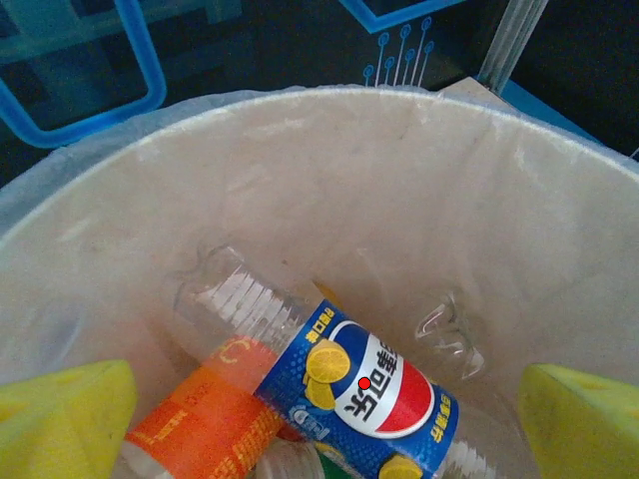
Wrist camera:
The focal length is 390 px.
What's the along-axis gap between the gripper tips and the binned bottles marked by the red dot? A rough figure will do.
0.05m ahead.
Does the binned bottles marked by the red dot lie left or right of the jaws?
right
